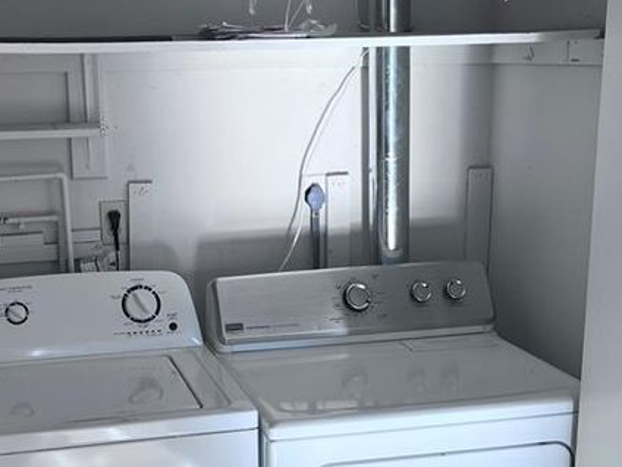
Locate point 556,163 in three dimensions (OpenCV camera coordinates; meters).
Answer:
(0.57, -0.16, 2.54)

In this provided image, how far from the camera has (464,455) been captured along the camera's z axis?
2.06 meters

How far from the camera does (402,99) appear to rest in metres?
2.60

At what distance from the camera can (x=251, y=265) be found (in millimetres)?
2711

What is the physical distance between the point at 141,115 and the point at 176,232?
31 cm

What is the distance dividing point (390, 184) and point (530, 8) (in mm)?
552

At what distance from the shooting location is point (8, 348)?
2.28m

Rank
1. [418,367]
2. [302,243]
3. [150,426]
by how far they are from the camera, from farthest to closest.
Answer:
[302,243] > [418,367] > [150,426]

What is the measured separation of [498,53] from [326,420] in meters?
1.19

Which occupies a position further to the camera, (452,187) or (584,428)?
(452,187)

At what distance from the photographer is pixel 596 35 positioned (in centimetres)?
221

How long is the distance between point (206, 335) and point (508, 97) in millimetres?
979

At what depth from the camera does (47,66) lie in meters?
2.48

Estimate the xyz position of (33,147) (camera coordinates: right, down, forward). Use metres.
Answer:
(-0.68, -0.21, 2.51)

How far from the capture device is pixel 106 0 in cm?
250

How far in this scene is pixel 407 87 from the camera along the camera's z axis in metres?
2.60

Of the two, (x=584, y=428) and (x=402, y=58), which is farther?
(x=402, y=58)

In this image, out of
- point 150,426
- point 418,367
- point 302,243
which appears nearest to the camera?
point 150,426

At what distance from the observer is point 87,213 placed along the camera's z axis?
2556 millimetres

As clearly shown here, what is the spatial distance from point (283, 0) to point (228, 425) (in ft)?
3.85

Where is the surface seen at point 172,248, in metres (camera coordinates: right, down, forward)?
(-0.35, 0.04, 2.64)

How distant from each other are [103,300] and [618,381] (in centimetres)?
113

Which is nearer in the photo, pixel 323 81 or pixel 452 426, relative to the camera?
pixel 452 426
